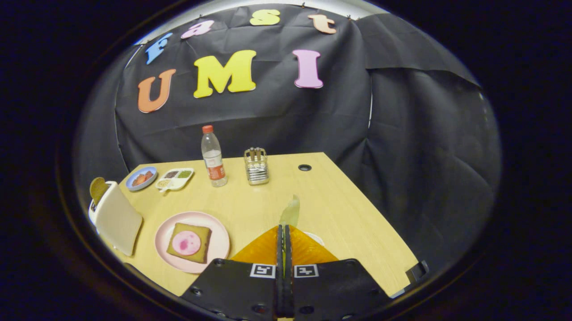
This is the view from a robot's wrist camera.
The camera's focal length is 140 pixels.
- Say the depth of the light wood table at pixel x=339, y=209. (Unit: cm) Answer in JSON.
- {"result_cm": 36.1}
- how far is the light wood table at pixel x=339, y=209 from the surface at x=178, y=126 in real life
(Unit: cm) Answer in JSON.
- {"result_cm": 87.6}
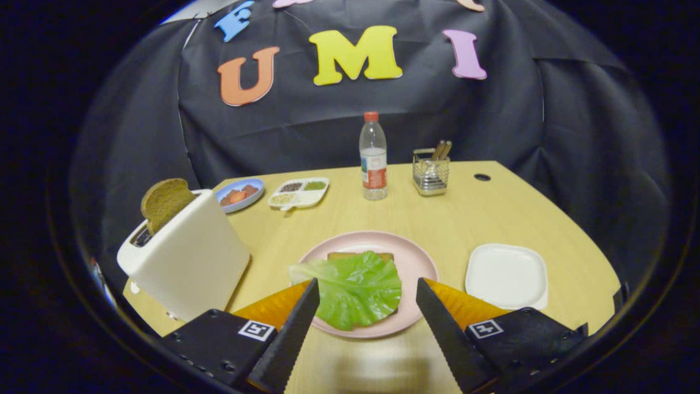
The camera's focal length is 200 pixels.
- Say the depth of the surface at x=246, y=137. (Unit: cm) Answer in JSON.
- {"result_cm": 74.1}
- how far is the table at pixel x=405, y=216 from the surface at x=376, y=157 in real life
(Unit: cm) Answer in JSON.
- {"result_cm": 15.6}
